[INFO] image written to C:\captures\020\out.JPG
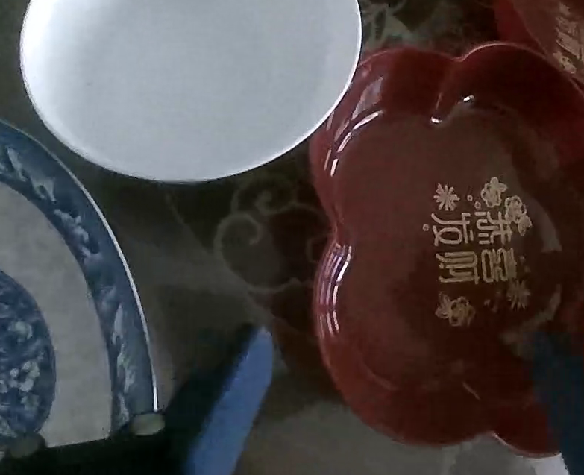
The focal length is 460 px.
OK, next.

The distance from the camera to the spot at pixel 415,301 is 7.3 in.
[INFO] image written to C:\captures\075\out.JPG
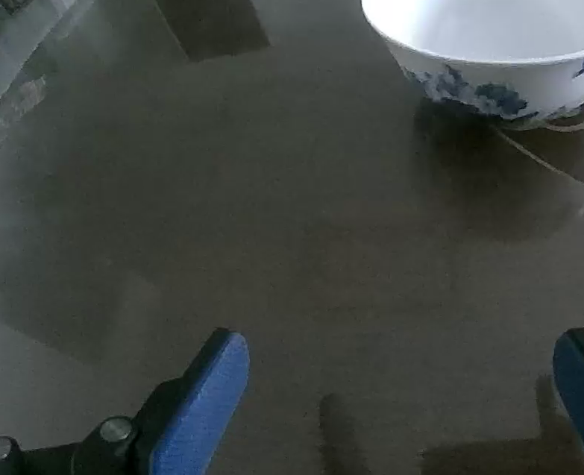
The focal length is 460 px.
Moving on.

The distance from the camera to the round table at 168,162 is 9.6 in.
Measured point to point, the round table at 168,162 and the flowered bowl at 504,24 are 7.3 in apart.
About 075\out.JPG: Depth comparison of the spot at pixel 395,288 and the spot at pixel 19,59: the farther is the spot at pixel 19,59.
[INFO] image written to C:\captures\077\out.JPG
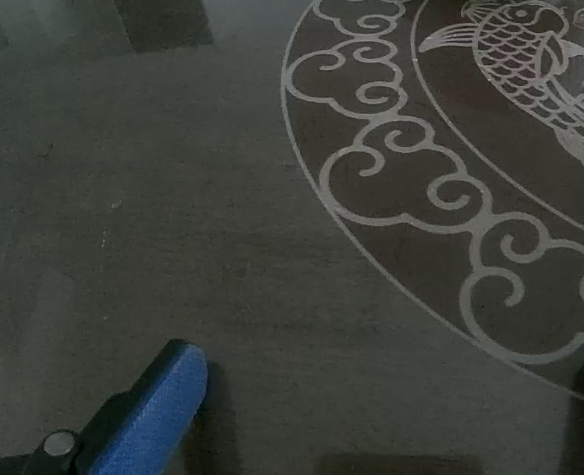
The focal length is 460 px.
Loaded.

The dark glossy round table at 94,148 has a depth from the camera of 7.2 in.
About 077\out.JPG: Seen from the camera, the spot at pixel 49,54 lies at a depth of 9.7 in.
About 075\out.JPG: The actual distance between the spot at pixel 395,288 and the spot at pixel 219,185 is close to 4.1 in.
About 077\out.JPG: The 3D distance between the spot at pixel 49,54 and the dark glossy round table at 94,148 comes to 4.7 in.
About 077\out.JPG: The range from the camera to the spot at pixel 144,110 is 7.5 in.
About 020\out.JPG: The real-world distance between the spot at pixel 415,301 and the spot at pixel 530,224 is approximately 3.0 in.
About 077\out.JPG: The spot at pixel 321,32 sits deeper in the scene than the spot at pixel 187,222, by 1.8 in.
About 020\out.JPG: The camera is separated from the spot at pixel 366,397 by 5.9 in.
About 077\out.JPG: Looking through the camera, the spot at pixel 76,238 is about 6.2 in away.
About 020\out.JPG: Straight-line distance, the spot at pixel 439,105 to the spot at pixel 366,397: 5.0 in.
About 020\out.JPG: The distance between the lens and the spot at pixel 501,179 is 8.0 in.
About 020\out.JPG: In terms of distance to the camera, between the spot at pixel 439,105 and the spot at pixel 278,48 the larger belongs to the spot at pixel 439,105.
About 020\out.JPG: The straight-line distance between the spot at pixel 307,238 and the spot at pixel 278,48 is 3.0 in.
